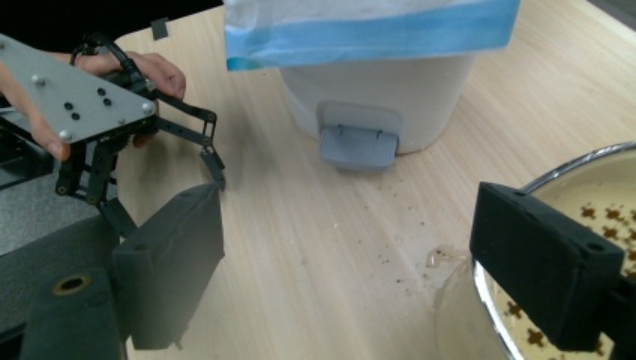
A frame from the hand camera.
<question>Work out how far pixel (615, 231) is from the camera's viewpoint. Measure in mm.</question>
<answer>161 mm</answer>
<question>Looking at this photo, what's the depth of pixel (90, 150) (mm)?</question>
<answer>266 mm</answer>
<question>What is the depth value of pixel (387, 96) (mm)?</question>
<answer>246 mm</answer>
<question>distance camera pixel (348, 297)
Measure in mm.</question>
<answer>255 mm</answer>
